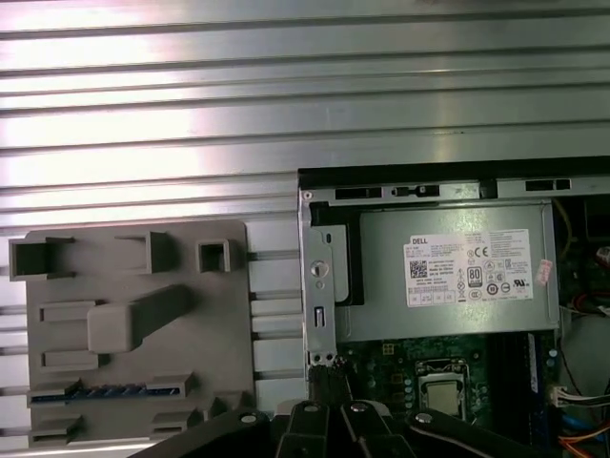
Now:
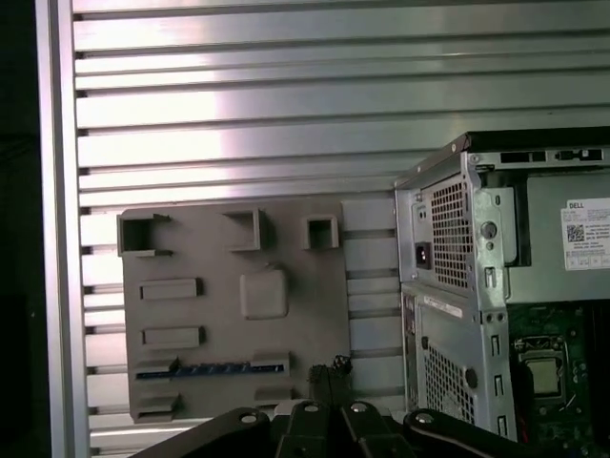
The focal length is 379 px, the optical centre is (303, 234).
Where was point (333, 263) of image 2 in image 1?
[236, 285]
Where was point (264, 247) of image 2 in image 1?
[164, 269]
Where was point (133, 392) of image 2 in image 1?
[34, 415]
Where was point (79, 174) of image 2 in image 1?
out of view
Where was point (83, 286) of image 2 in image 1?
out of view
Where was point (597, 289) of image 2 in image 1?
[440, 326]
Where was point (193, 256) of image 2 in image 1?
[97, 277]
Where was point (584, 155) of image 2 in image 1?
[422, 191]
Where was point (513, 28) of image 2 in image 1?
[422, 47]
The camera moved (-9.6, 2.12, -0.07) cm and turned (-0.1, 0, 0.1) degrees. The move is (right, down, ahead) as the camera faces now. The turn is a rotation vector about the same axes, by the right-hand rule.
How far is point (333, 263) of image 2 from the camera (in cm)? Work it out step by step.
Same point in image 1: (236, 285)
Lens distortion: small
Corrected for the turn = (236, 285) rotated by (0.1, 0, -0.1) degrees = (236, 284)
Shift in x = 236 - 333 = -97 px
Pixels from centre = 236 - 303 = -67 px
Depth = (focal length × move right - pixels from centre × move ahead) / shift = (379 × (-9.6) - (-67) × (-0.07)) / (-97) = (-3638.4 - 4.69) / (-97) = -3643.09 / (-97) = 37.6 cm
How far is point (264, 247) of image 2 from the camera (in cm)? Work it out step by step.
Same point in image 1: (164, 269)
Lens distortion: small
Corrected for the turn = (164, 269) rotated by (0.1, 0, -0.1) degrees = (164, 269)
Shift in x = 164 - 264 = -100 px
Pixels from centre = 164 - 303 = -139 px
Depth = (focal length × move right - pixels from centre × move ahead) / shift = (379 × (-9.6) - (-139) × (-0.07)) / (-100) = (-3638.4 - 9.73) / (-100) = -3648.13 / (-100) = 36.5 cm
